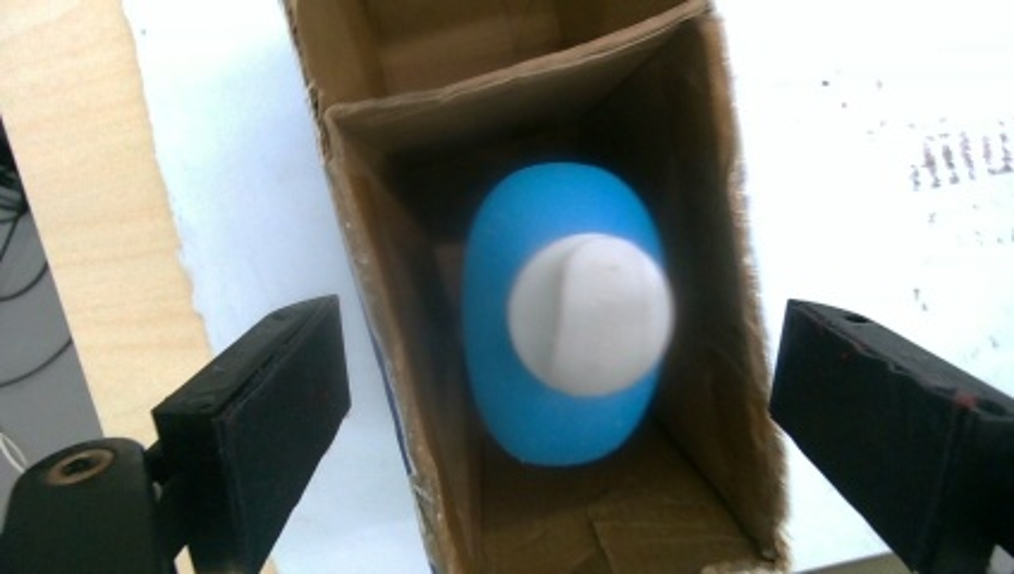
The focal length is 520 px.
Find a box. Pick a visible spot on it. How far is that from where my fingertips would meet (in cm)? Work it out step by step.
Where the fingertips would meet: at (551, 322), depth ≈ 11.4 cm
Box: at (467, 89), depth ≈ 12.8 cm
Ahead = object depth − fingertip depth = 12.8 − 11.4 = 1.4 cm
Right of the fingertips ≈ -1.9 cm
Down from the fingertips ≈ -5.6 cm
Distance = √(ahead² + right² + down²) = √(1.4² + (-1.9)² + (-5.6)²) = 6.1 cm
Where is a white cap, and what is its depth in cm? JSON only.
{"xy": [589, 304], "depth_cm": 11.0}
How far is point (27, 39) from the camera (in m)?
0.287
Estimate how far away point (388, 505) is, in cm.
31.6
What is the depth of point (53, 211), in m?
0.299
